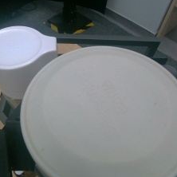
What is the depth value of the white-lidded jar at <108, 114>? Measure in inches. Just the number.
2.8
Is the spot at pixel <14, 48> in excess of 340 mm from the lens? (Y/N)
N
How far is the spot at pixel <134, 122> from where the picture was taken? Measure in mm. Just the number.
70
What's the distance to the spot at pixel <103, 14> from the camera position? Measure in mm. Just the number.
1868
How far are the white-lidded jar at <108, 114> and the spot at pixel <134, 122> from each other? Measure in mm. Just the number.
11
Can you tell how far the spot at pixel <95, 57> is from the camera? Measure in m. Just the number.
0.088
